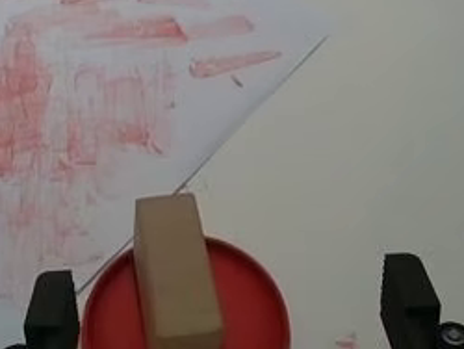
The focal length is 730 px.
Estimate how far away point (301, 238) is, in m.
0.264
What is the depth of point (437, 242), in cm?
27.0
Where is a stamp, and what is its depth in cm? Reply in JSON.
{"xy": [177, 284], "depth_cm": 20.3}
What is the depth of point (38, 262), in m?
0.247
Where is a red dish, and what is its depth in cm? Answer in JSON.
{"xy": [253, 325], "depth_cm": 23.2}
